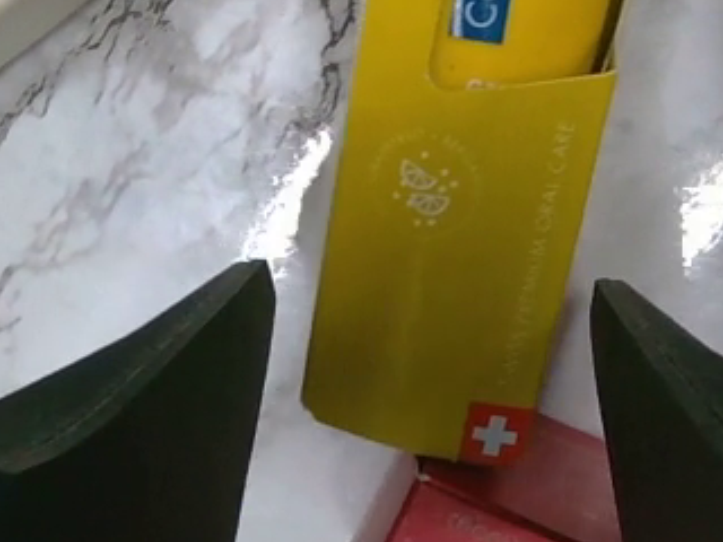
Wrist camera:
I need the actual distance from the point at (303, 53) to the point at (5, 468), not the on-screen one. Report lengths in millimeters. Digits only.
97

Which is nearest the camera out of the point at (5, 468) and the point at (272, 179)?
point at (5, 468)

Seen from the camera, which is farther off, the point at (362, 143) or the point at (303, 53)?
point at (303, 53)

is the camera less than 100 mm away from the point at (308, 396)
no

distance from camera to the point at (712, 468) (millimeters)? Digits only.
72

